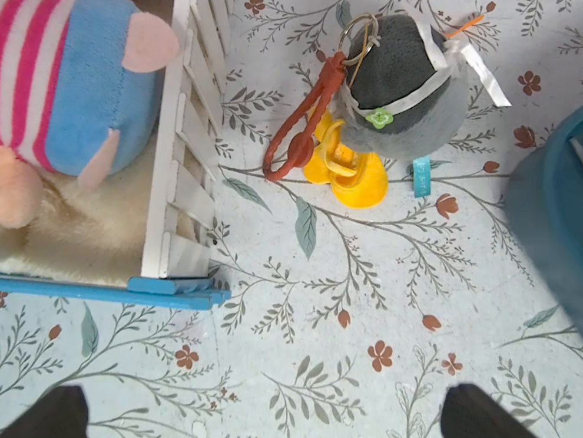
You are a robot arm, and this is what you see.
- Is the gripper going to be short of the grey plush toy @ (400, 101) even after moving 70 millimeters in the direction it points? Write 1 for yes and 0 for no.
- 1
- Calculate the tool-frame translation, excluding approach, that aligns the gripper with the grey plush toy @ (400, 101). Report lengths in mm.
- Right 67 millimeters, up 29 millimeters.
